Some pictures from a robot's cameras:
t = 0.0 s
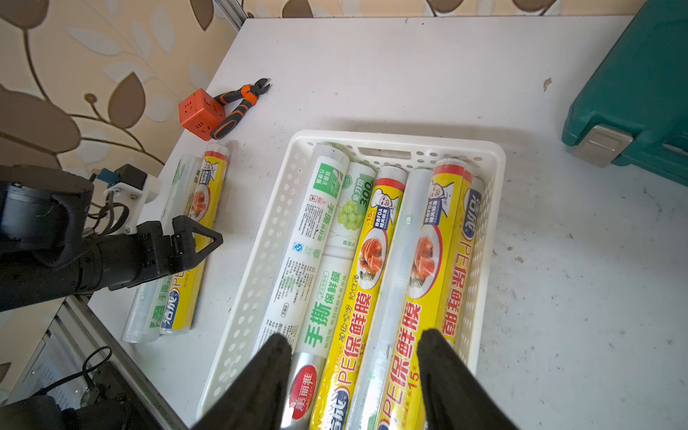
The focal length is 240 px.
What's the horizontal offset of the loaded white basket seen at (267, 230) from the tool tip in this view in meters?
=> left by 0.105 metres
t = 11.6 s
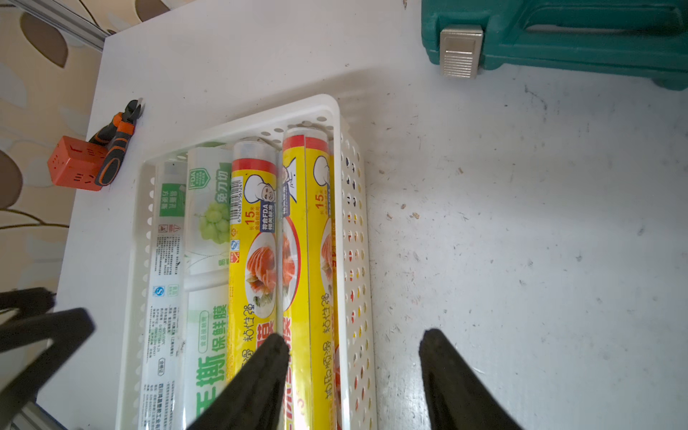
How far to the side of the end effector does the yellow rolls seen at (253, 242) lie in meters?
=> left by 0.085 metres
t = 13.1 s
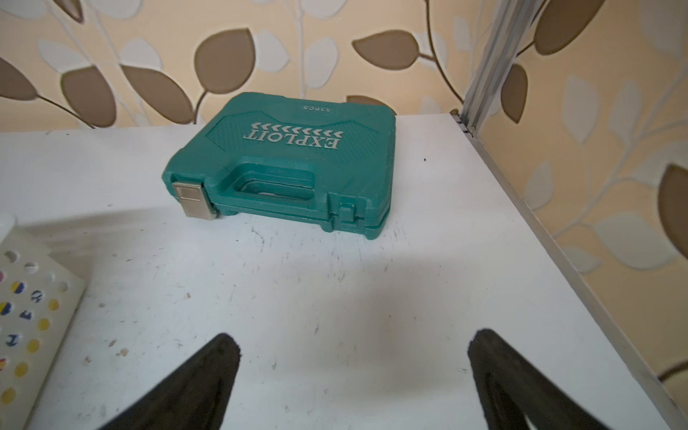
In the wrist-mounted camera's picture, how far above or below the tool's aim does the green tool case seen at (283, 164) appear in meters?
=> up by 0.014 metres
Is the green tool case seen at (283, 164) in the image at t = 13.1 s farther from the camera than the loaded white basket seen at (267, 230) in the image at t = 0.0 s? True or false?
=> false
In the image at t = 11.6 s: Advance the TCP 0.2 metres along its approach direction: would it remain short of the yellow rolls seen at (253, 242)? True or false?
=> false
